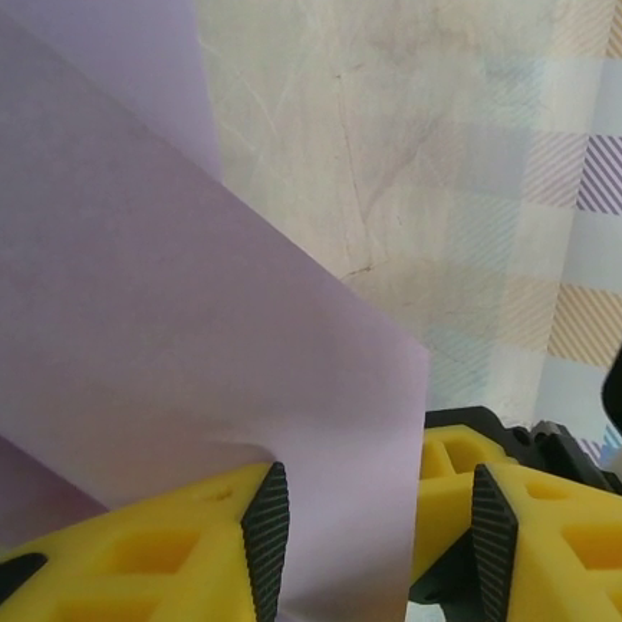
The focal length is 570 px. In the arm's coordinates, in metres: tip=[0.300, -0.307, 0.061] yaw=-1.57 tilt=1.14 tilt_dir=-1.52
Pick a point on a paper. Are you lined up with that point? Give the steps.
Paper: pixel (128, 323)
Spot straight below the gripper: (181, 427)
Gap right in the image ≈ -0.016 m
Gap up in the image ≈ 0.033 m
Image right, in the arm's axes = (cos(yaw), sin(yaw)) = (cos(-1.57), sin(-1.57)) = (0.001, -1.000)
Image up, in the arm's axes = (-sin(yaw), cos(yaw)) = (1.000, 0.001)
Move = gap right * image right + gap up * image up = -0.016 * (0.001, -1.000) + 0.033 * (1.000, 0.001) = (0.033, 0.016) m
Goal = tip + move = (0.300, -0.307) + (0.033, 0.016) = (0.333, -0.291) m
Length of the move = sqrt(0.033^2 + 0.016^2) = 0.037 m
Lined up (within 0.02 m)? 0.037 >= 0.02, so no
